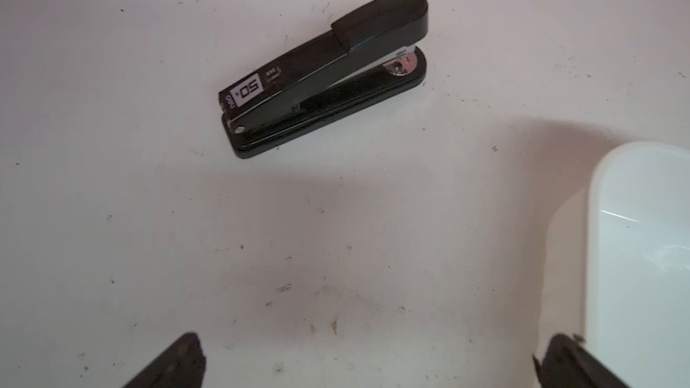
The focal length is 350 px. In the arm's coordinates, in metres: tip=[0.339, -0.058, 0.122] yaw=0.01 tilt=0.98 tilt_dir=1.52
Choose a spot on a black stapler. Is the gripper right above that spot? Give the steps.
Black stapler: pixel (360, 63)
Going straight down, the gripper lands at: (351, 359)
Error right in the picture: about 0.000 m
Error up in the picture: about 0.159 m
Picture right, in the arm's axes = (cos(yaw), sin(yaw)) = (cos(0.01), sin(0.01)) = (1.000, 0.010)
Picture up, in the arm's axes = (-sin(yaw), cos(yaw)) = (-0.010, 1.000)
Move = error right * picture right + error up * picture up = 0.000 * (1.000, 0.010) + 0.159 * (-0.010, 1.000) = (-0.002, 0.159) m
New position = tip + move = (0.339, -0.058) + (-0.002, 0.159) = (0.337, 0.101) m
Distance to move = sqrt((-0.002)^2 + 0.159^2) = 0.159 m
Lined up (within 0.02 m)? 0.159 >= 0.02, so no
